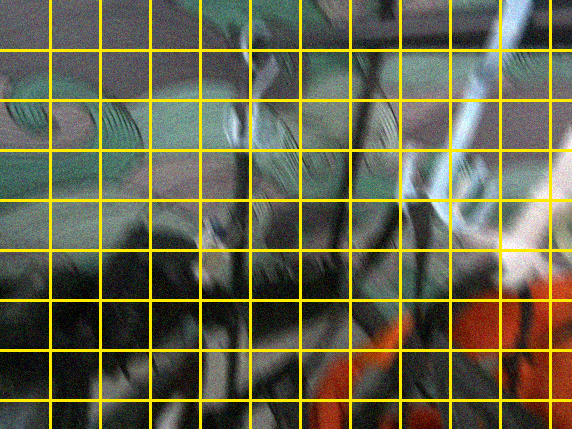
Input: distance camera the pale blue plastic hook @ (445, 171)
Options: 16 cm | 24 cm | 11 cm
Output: 16 cm
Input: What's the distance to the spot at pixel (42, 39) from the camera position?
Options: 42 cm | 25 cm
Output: 42 cm
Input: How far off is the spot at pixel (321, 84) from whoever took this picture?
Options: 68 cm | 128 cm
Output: 68 cm
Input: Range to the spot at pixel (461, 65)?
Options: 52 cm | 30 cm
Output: 52 cm
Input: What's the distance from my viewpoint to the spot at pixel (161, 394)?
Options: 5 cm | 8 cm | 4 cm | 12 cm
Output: 8 cm
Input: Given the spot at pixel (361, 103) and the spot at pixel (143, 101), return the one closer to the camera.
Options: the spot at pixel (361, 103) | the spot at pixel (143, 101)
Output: the spot at pixel (143, 101)
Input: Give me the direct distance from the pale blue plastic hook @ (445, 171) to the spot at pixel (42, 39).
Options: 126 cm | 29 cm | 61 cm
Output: 61 cm
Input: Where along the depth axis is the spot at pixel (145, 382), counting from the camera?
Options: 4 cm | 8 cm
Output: 8 cm
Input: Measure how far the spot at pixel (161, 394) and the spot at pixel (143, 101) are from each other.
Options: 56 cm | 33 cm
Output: 56 cm
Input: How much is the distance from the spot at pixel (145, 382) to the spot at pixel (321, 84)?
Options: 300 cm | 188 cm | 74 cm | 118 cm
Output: 74 cm
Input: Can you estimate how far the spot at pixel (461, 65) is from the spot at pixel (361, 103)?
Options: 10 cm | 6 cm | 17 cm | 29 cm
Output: 29 cm
